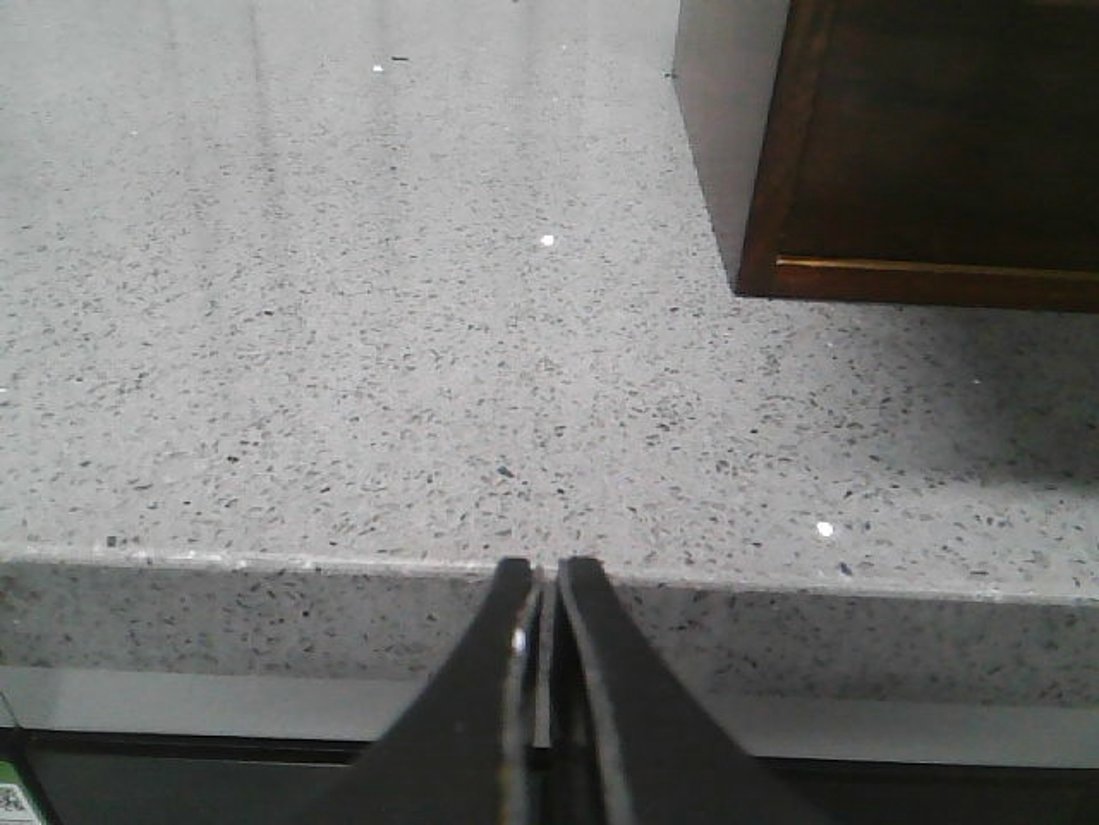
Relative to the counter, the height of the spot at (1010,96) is 3 inches.
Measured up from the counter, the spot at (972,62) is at 3 inches.
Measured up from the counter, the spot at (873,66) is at 3 inches.
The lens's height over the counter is 6 inches.
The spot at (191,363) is 0 inches above the counter.
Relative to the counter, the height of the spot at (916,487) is 0 inches.
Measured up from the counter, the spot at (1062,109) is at 3 inches.
